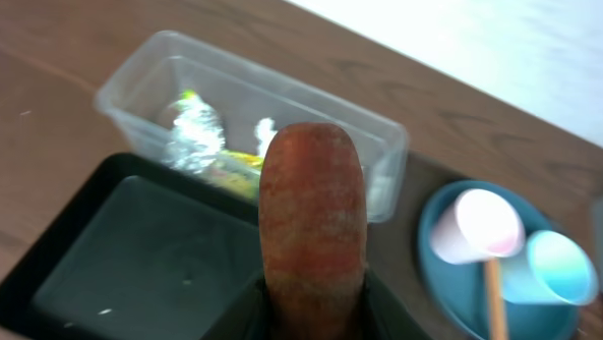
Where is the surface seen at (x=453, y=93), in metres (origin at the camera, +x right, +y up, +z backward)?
(0.271, 0.137, -0.581)

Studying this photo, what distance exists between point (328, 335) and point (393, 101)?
51.1cm

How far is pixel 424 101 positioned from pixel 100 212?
50.0 centimetres

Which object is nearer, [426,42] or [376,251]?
[376,251]

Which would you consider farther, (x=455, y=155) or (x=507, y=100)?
(x=507, y=100)

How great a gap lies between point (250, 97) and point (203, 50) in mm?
78

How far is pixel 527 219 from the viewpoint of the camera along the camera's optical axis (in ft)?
1.40

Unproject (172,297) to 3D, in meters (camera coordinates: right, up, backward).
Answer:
(-0.133, -0.132, -0.343)

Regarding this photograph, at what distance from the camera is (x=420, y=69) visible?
1.950 ft

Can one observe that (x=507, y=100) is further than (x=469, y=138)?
Yes

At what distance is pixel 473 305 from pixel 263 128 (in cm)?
33.6

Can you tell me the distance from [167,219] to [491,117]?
543 mm

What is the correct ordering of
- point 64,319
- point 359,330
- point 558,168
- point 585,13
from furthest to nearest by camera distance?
point 558,168, point 585,13, point 64,319, point 359,330

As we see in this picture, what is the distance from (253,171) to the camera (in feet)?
1.06

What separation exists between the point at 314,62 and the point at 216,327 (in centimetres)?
53.6

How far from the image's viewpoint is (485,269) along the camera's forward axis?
417 mm

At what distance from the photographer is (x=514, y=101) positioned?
0.59m

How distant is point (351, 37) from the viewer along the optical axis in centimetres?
60.3

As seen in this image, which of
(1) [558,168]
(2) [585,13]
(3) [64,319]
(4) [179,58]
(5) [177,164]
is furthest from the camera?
(1) [558,168]

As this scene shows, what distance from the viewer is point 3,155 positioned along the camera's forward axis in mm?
385

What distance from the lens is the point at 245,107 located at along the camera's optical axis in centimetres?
45.2

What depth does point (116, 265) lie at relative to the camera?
34.8cm

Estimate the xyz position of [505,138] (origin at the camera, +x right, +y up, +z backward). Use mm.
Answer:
(348, 53, -550)
